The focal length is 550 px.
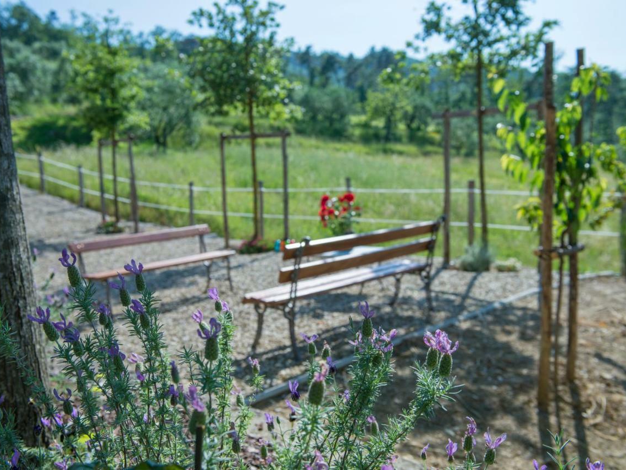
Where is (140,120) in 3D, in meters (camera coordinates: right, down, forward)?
(-3.94, -2.61, 12.54)

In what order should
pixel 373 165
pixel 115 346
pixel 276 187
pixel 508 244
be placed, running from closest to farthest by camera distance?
1. pixel 115 346
2. pixel 508 244
3. pixel 276 187
4. pixel 373 165

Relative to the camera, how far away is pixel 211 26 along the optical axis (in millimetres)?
8941

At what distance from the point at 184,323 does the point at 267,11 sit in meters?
5.94

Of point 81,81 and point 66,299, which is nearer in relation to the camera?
point 66,299

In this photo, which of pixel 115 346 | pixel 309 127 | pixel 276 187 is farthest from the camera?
pixel 309 127

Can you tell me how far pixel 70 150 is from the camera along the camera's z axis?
75.5 ft

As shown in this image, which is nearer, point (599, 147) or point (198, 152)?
point (599, 147)

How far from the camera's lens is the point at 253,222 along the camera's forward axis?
1080 centimetres

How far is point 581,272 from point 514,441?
552 centimetres

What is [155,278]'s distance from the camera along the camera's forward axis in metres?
7.01

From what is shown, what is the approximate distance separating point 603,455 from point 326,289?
229 cm

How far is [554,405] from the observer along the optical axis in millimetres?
3690

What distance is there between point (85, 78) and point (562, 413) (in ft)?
37.9

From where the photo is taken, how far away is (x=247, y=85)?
8.95 m

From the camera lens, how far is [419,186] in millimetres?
18058

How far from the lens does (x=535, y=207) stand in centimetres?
421

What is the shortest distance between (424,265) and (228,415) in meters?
4.31

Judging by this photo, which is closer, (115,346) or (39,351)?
(115,346)

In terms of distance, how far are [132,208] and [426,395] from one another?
1102cm

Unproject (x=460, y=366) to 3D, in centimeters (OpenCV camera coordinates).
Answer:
(114, 101, 424)

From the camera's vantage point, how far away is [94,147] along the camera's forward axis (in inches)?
986

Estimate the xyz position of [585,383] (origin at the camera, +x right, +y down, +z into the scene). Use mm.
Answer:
(2006, 1090, 4050)
